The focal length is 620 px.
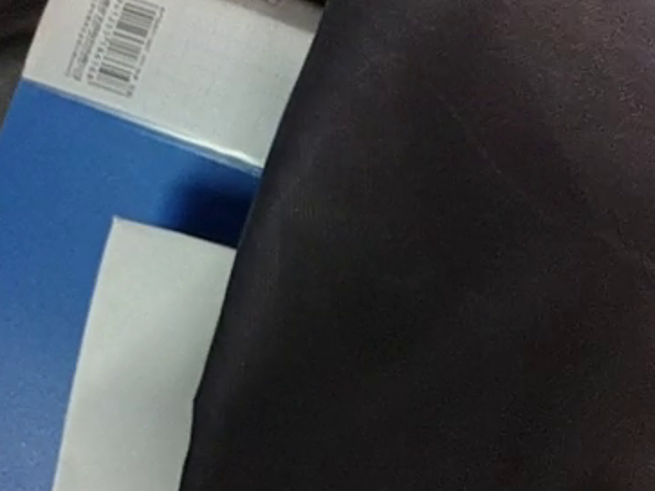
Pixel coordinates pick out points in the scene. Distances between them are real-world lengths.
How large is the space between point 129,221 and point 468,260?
0.076 metres

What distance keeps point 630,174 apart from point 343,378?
81mm

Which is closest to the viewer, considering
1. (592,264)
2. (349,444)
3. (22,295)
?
(349,444)

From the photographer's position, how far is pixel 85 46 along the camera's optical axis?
148mm

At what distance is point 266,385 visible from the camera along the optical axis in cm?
10.7

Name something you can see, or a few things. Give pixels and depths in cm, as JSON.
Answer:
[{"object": "student bag", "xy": [556, 331], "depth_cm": 11.8}]

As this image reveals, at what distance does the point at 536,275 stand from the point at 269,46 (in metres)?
0.086

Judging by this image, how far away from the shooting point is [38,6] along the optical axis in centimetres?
15.1

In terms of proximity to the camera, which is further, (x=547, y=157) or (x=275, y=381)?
(x=547, y=157)

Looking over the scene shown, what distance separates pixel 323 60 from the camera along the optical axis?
0.417 ft

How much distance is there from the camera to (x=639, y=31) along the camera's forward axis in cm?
14.7

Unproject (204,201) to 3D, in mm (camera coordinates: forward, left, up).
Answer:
(155, 31, 11)

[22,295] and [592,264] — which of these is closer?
[592,264]

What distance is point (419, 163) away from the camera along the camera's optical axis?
0.122 m

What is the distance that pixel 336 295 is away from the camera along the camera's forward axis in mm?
113

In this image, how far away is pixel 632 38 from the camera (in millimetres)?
144

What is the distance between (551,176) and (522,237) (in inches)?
0.64

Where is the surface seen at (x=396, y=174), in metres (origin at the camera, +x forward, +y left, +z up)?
(0.121, -0.013, 0.014)
